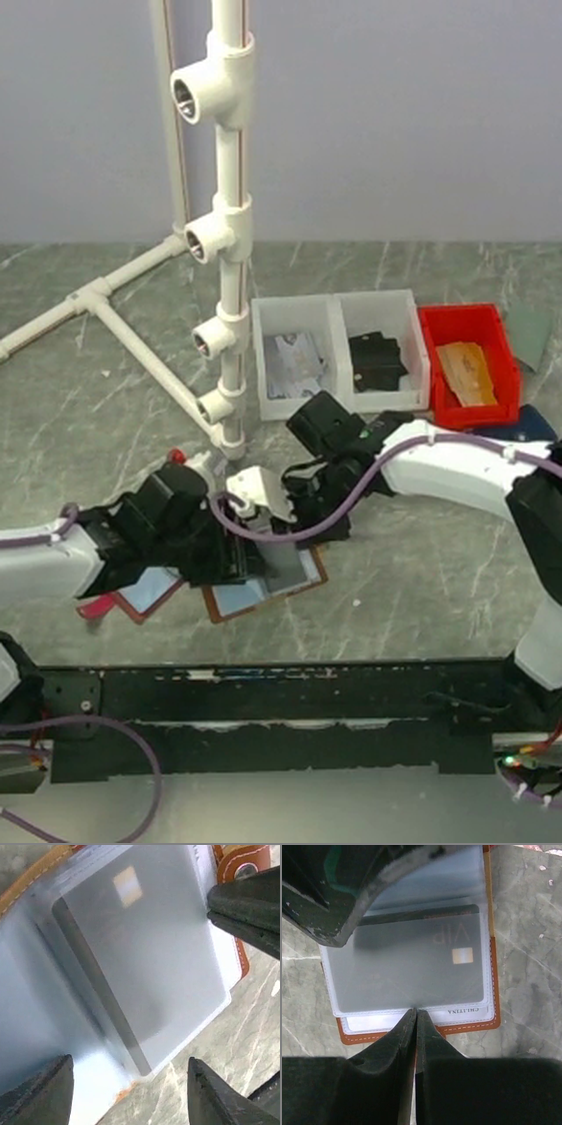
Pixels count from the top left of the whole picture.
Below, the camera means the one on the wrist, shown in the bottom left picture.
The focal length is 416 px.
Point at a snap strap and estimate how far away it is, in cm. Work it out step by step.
Location: (246, 855)
Endpoints: (220, 863), (270, 846)
Apparent size = √((270 − 220)² + (863 − 846)²) = 53 px
True size ≈ 2.1 cm
Distance from the camera = focal length × true size ÷ apparent size = 416 × 2.1 ÷ 53 = 16.5 cm
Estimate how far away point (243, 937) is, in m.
0.151
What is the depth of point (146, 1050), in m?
0.166
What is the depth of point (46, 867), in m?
0.121
